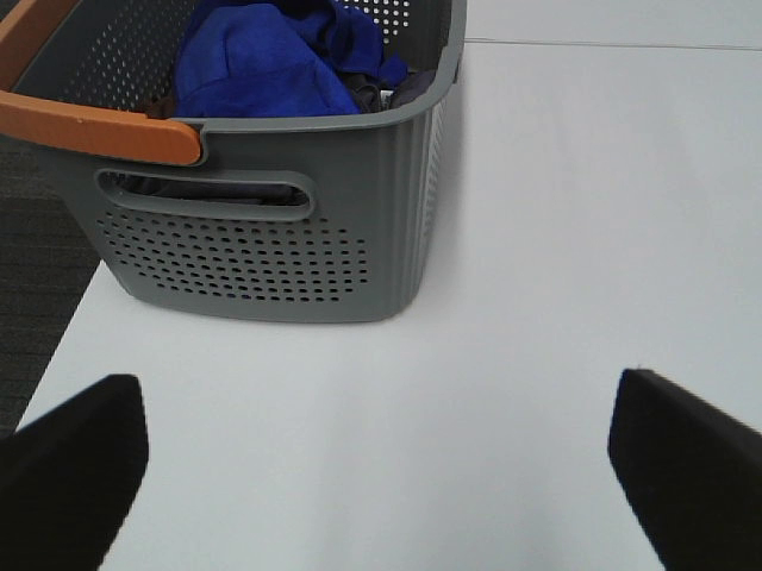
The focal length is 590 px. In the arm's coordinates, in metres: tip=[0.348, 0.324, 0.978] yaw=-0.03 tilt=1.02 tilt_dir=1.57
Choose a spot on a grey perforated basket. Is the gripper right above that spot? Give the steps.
Grey perforated basket: at (275, 238)
Going straight down, the gripper lands: below the picture
Gap right in the picture ~ -0.064 m
Gap up in the picture ~ 0.174 m
Picture right, in the arm's axes = (cos(yaw), sin(yaw)) = (cos(-0.03), sin(-0.03)) = (1.000, -0.030)
Picture up, in the arm's axes = (-sin(yaw), cos(yaw)) = (0.030, 1.000)
Move = gap right * picture right + gap up * picture up = -0.064 * (1.000, -0.030) + 0.174 * (0.030, 1.000) = (-0.059, 0.176) m
Goal = tip + move = (0.348, 0.324) + (-0.059, 0.176) = (0.289, 0.500) m
Length of the move = sqrt((-0.059)**2 + 0.176**2) = 0.186 m
Lined up (within 0.02 m)? 0.186 >= 0.02, so no
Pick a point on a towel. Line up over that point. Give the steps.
Towel: at (268, 61)
Going straight down, the gripper lands: below the picture
Gap right in the picture ~ -0.100 m
Gap up in the picture ~ 0.396 m
Picture right, in the arm's axes = (cos(yaw), sin(yaw)) = (cos(-0.03), sin(-0.03)) = (1.000, -0.030)
Picture up, in the arm's axes = (-sin(yaw), cos(yaw)) = (0.030, 1.000)
Move = gap right * picture right + gap up * picture up = -0.100 * (1.000, -0.030) + 0.396 * (0.030, 1.000) = (-0.088, 0.399) m
Goal = tip + move = (0.348, 0.324) + (-0.088, 0.399) = (0.260, 0.723) m
Length of the move = sqrt((-0.088)**2 + 0.399**2) = 0.409 m
Lined up before the move (within 0.02 m)? 0.409 >= 0.02, so no
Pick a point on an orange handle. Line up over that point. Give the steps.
Orange handle: at (108, 125)
Going straight down, the gripper lands: below the picture
Gap right in the picture ~ -0.131 m
Gap up in the picture ~ 0.176 m
Picture right, in the arm's axes = (cos(yaw), sin(yaw)) = (cos(-0.03), sin(-0.03)) = (1.000, -0.030)
Picture up, in the arm's axes = (-sin(yaw), cos(yaw)) = (0.030, 1.000)
Move = gap right * picture right + gap up * picture up = -0.131 * (1.000, -0.030) + 0.176 * (0.030, 1.000) = (-0.126, 0.180) m
Goal = tip + move = (0.348, 0.324) + (-0.126, 0.180) = (0.222, 0.504) m
Length of the move = sqrt((-0.126)**2 + 0.180**2) = 0.220 m
Lined up before the move (within 0.02 m)? 0.220 >= 0.02, so no
